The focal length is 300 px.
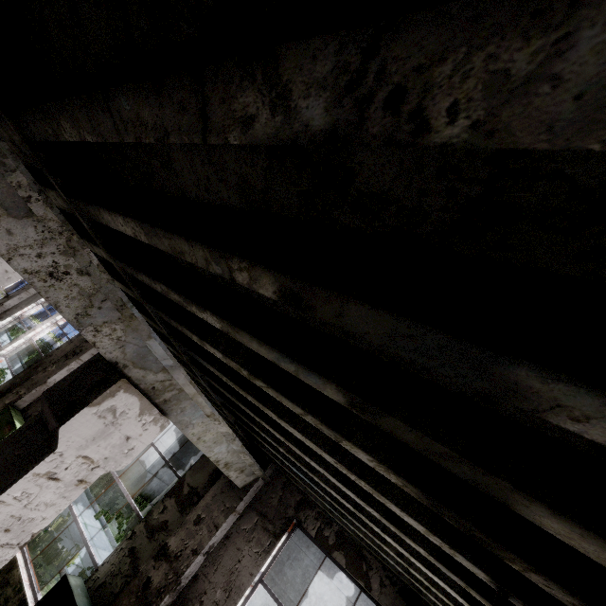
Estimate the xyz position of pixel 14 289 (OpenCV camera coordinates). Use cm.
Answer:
(-3402, -162, 3575)

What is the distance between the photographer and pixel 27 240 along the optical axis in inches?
74.0

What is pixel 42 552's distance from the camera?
23.8 ft

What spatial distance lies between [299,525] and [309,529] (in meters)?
0.22

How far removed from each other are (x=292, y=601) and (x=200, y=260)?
14.9 metres

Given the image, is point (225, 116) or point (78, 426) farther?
point (78, 426)

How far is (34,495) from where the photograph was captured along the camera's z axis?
232 centimetres

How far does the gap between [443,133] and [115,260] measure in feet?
9.28

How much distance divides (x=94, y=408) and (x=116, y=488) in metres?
16.3

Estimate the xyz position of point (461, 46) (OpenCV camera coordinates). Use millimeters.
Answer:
(186, -300, 355)

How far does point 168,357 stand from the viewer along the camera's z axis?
9.05 ft

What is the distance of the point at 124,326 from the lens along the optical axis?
2.46 m

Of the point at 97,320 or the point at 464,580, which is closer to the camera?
the point at 464,580

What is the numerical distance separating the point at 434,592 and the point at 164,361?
3391 millimetres

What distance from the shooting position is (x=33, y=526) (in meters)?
2.38

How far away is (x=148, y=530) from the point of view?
4.77 metres

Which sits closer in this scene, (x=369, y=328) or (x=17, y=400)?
(x=369, y=328)

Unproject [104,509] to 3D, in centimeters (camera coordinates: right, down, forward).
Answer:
(-754, 786, 1152)

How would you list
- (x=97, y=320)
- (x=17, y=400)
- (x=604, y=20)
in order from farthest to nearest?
(x=17, y=400), (x=97, y=320), (x=604, y=20)

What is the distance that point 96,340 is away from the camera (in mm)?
2410

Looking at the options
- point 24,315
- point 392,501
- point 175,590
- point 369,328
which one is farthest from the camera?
point 24,315

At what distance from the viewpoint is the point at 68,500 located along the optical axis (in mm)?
2533

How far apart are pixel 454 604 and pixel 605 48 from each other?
3612 mm
